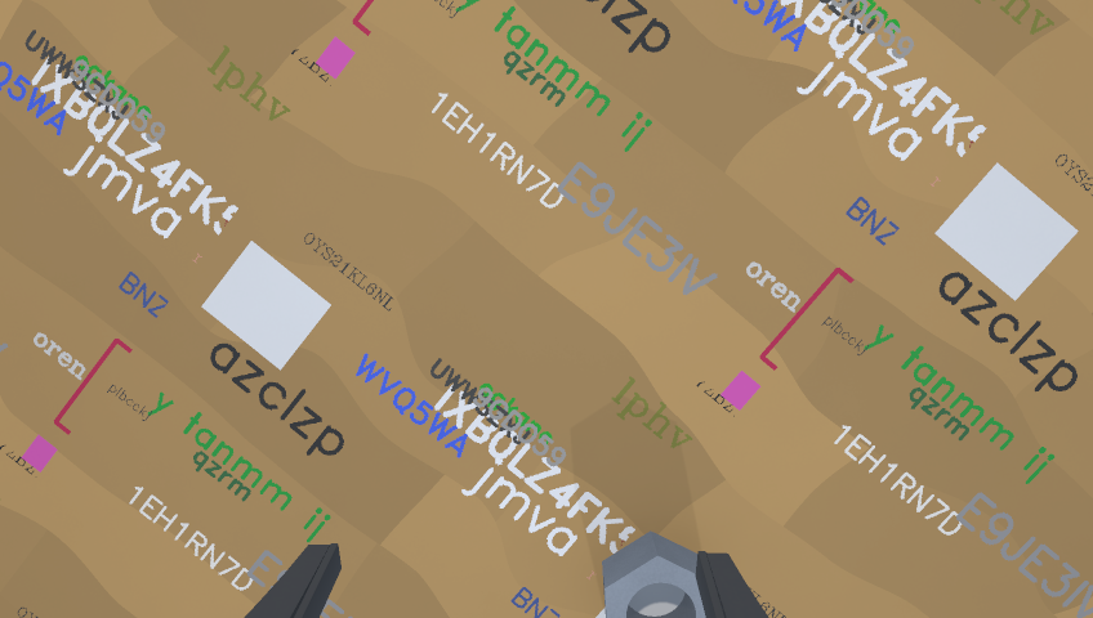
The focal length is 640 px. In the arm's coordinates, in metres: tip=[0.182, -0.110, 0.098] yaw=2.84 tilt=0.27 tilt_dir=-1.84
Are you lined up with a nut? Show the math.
Nut: pixel (650, 568)
Going straight down, the gripper lands at: (540, 427)
Gap right in the image: about 0.033 m
Gap up in the image: about -0.037 m
Image right, in the arm's axes = (cos(yaw), sin(yaw)) = (cos(2.84), sin(2.84)) = (-0.955, 0.297)
Image up, in the arm's axes = (-sin(yaw), cos(yaw)) = (-0.297, -0.955)
Move = gap right * image right + gap up * image up = 0.033 * (-0.955, 0.297) + (-0.037) * (-0.297, -0.955) = (-0.021, 0.045) m
Goal = tip + move = (0.182, -0.110) + (-0.021, 0.045) = (0.161, -0.065) m
Distance to move = sqrt((-0.021)^2 + 0.045^2) = 0.050 m
Lined up (within 0.02 m)? 0.050 >= 0.02, so no
